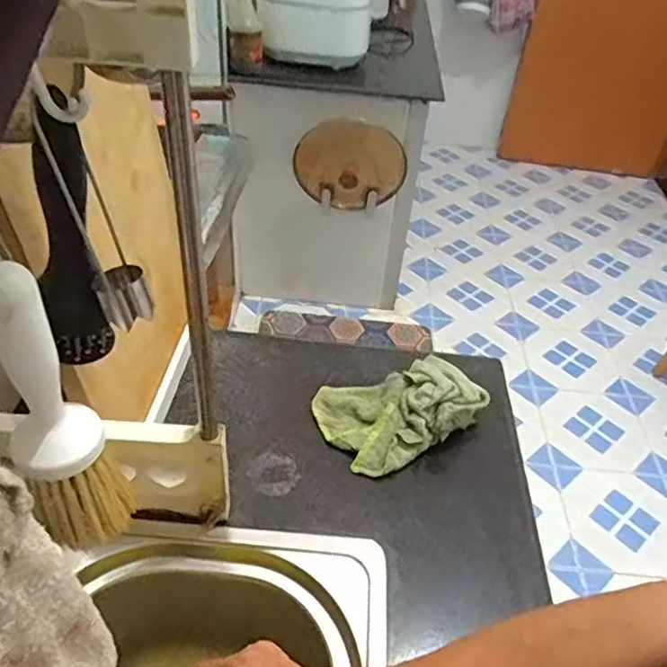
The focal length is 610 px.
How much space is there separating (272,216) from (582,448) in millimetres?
1168

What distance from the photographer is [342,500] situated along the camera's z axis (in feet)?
2.081

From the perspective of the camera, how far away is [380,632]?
53.8 centimetres

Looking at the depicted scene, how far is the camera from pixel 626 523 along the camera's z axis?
155.5 cm

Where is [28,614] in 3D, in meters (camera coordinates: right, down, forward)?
(-0.150, 0.138, 0.298)

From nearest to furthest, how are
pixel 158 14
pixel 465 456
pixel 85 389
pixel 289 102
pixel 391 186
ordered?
pixel 158 14 < pixel 85 389 < pixel 465 456 < pixel 289 102 < pixel 391 186

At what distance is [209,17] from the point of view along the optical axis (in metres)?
1.598

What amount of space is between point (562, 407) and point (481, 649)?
5.209ft

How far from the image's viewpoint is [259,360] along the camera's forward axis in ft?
2.594

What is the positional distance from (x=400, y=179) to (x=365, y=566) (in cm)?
146.5

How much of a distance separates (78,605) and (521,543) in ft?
1.430

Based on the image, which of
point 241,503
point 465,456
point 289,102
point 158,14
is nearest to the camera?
point 158,14

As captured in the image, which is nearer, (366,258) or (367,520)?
(367,520)

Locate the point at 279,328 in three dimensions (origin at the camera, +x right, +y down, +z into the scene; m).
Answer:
(-0.184, -0.017, 2.051)

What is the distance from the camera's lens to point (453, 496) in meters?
0.657

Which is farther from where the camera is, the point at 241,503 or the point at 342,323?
the point at 342,323

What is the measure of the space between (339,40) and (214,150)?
495 millimetres

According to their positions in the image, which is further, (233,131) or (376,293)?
(376,293)

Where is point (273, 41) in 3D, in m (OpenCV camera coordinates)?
(-0.168, -0.822, 1.705)

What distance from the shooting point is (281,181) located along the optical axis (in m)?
1.861

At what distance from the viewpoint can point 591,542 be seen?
4.940 feet

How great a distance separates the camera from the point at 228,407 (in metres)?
0.724

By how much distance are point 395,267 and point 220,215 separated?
873mm
